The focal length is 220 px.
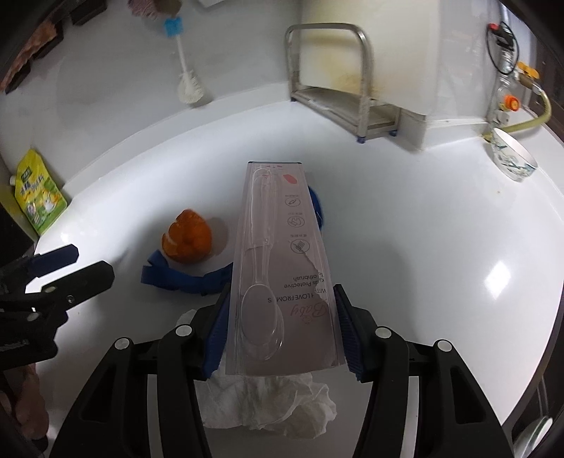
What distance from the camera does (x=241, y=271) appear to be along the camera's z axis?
11.9 cm

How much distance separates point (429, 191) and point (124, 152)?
1.647 feet

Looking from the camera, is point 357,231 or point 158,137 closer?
point 357,231

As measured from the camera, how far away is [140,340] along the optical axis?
13.8 centimetres

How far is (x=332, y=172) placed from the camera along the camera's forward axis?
23.2cm

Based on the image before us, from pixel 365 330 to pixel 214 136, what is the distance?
0.348 m

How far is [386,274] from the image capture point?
156 millimetres

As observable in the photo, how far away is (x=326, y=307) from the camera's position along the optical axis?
0.346 feet

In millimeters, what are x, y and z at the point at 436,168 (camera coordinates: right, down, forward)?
(208, -99, 229)

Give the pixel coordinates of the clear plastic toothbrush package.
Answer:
[282,268]

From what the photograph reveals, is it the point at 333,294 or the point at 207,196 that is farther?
the point at 207,196

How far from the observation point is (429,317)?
130mm

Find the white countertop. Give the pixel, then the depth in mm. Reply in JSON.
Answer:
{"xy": [441, 247], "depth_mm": 163}

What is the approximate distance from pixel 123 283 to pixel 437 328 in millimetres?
282

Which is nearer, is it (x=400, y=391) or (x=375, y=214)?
(x=400, y=391)

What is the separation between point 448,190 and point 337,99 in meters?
0.225

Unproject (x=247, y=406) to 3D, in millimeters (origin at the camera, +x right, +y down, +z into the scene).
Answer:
(-20, 94, 96)

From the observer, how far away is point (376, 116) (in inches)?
10.37

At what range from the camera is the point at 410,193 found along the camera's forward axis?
0.671 feet

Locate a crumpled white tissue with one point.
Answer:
(275,405)
